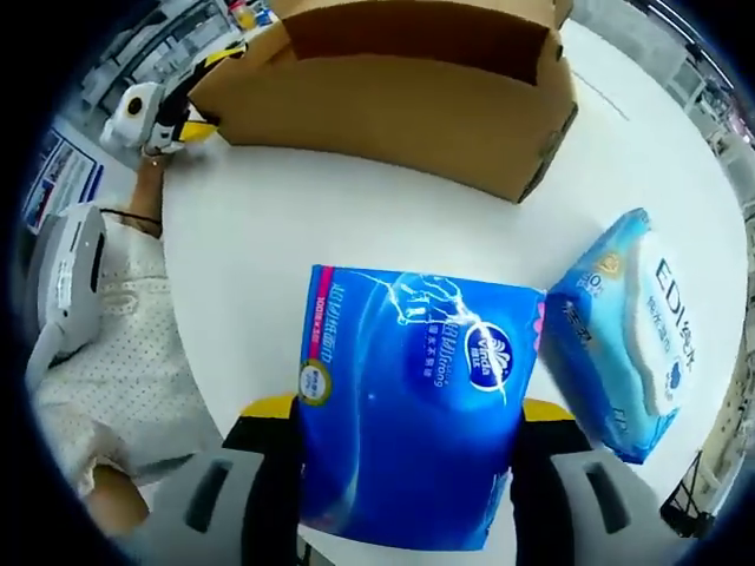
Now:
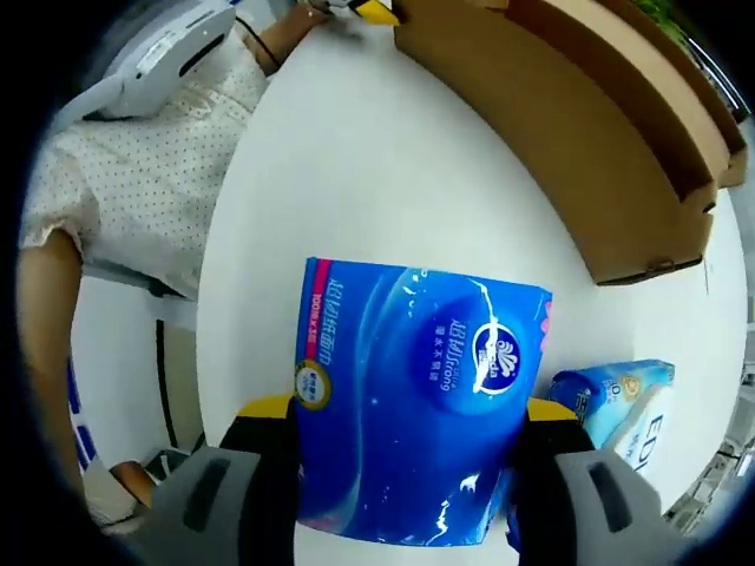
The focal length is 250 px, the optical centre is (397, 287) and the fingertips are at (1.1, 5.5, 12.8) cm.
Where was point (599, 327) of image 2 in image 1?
[550, 231]
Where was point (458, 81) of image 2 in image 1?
[296, 139]
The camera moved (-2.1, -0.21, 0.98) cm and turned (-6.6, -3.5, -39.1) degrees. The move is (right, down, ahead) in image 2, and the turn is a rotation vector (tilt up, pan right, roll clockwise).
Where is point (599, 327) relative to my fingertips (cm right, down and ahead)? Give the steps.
In image 1: (550, 231)
Lens distortion: too large to triangulate
Estimated depth ~ 13.5 cm
Right of the camera ~ 14.7 cm
Down from the camera ~ 2.9 cm
Offset = (right, down, depth) - fingertips = (14.7, 2.9, 13.5) - (1.1, 5.5, 12.8) = (13.6, -2.6, 0.7) cm
If I closed now, would that point be between the fingertips? no
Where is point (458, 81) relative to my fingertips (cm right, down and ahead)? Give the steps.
In image 1: (296, 139)
Lens distortion: too large to triangulate
Estimated depth ~ 14.9 cm
Right of the camera ~ 5.1 cm
Down from the camera ~ -17.1 cm
Offset = (right, down, depth) - fingertips = (5.1, -17.1, 14.9) - (1.1, 5.5, 12.8) = (4.0, -22.6, 2.1) cm
If I closed now, would that point be between the fingertips? no
